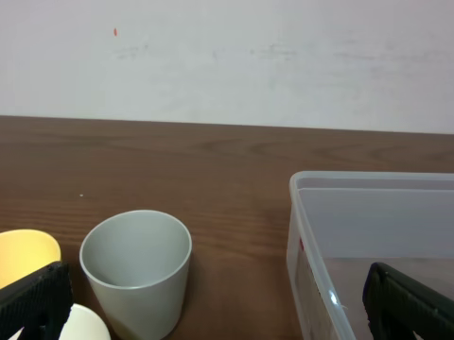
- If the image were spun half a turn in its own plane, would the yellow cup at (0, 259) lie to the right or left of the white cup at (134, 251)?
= right
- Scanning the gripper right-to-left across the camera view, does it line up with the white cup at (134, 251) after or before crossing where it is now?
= after
